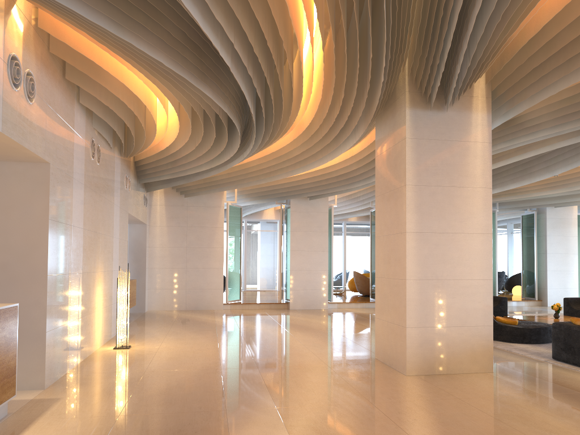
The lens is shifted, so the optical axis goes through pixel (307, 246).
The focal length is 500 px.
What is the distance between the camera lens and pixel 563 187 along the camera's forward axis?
13841 mm

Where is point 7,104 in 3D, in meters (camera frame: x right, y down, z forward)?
(-2.73, -1.29, 4.56)

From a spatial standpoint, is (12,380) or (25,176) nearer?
(12,380)

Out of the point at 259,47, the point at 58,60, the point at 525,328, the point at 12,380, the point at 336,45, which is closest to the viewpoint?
the point at 12,380

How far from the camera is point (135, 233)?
1483cm

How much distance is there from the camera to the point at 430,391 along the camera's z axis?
5.76 metres

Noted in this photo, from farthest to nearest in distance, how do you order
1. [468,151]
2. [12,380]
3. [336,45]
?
[336,45] > [468,151] > [12,380]

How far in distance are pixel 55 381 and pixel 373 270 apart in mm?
12515

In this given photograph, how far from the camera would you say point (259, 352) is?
8.21 m

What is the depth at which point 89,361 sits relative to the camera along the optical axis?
292 inches

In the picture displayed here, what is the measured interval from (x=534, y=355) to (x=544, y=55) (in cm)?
465

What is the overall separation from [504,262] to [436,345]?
20.0 metres

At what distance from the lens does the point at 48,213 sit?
580cm

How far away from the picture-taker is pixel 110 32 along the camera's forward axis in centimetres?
468

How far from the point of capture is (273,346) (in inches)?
348

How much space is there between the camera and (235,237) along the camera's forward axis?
54.2 ft

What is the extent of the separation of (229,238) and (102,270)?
749cm

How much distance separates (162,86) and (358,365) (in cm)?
492

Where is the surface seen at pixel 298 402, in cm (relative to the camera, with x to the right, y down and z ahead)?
(-10, 163, 526)

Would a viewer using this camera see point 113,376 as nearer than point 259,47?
No

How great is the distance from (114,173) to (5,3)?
535cm

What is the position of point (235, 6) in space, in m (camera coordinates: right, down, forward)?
(-0.64, -2.14, 4.47)
